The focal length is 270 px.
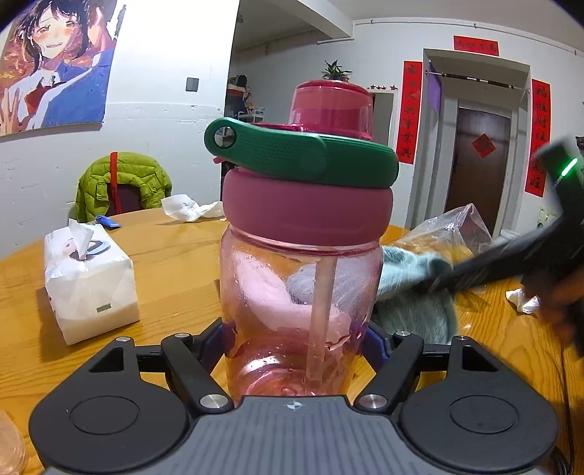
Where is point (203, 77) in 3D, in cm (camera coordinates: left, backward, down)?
(58.2, -138.1, -114.8)

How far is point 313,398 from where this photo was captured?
0.206 feet

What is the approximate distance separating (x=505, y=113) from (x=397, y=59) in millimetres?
1704

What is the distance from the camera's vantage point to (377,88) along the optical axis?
94.19 inches

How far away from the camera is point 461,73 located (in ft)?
7.07

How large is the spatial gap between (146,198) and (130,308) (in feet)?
3.86

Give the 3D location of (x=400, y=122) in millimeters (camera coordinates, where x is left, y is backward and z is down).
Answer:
(-1070, -2375, -1376)

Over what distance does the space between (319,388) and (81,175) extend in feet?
4.92

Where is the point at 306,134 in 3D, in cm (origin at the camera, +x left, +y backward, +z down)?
(-0.3, -7.4, -3.6)

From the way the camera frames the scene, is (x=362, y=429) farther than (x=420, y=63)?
No

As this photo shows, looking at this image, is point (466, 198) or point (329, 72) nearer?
point (329, 72)

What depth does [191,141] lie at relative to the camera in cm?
149.3

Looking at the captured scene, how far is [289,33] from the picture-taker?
2663 millimetres

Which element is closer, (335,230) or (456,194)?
(335,230)

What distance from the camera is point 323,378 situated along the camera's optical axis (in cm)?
10.7

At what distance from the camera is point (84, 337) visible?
0.18 m

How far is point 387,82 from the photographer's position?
7.570 feet

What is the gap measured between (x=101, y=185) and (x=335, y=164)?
1.34 metres

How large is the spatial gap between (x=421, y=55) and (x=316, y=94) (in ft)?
10.03

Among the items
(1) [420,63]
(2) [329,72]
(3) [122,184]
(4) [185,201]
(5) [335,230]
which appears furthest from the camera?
(2) [329,72]

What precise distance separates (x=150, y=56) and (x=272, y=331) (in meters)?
1.71

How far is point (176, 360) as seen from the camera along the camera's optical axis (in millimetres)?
77

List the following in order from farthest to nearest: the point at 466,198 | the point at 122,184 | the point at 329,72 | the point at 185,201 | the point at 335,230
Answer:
the point at 466,198
the point at 329,72
the point at 122,184
the point at 185,201
the point at 335,230
